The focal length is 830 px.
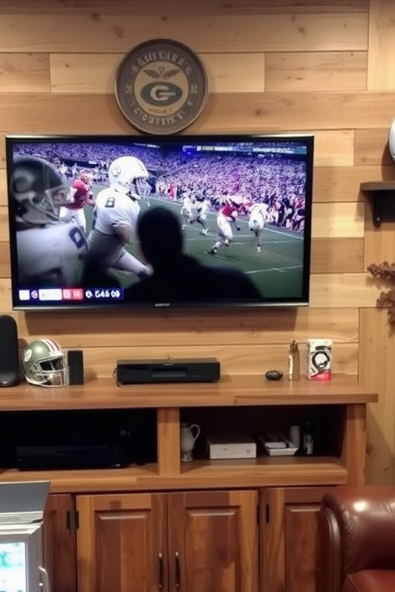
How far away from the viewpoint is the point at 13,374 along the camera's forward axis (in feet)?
10.5

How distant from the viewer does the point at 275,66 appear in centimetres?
347

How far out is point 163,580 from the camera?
9.81 feet

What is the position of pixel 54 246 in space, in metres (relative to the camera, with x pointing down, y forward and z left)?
(-0.20, 3.32, 0.57)

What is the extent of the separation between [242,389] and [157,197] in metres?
0.84

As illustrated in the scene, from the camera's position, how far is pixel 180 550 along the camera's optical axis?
9.81 ft

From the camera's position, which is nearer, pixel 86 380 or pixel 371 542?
pixel 371 542

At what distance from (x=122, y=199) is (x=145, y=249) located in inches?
8.5

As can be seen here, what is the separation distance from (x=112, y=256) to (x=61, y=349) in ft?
1.42

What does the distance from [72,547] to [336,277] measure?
154cm

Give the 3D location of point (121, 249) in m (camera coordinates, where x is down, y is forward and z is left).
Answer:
(-0.18, 3.35, 0.30)

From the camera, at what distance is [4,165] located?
339 centimetres

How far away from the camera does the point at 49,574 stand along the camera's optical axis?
109 inches

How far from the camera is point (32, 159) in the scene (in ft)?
10.7

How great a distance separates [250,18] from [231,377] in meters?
1.45

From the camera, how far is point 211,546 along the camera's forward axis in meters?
3.01

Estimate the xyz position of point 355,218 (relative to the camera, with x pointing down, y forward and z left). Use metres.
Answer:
(-0.32, 3.52, -0.66)

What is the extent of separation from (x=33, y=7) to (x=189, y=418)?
1.77 m

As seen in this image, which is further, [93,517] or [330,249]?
[330,249]

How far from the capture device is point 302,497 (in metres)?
3.03
